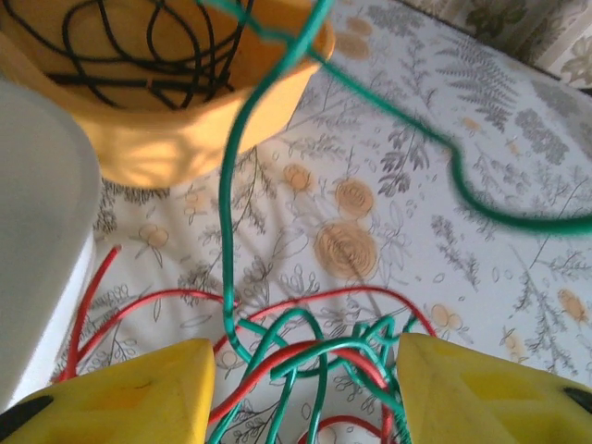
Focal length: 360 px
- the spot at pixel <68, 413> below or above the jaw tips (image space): below
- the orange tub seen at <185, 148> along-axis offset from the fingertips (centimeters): 9.2
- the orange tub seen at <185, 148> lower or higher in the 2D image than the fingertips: higher
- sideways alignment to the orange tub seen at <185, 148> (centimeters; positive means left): 5.4
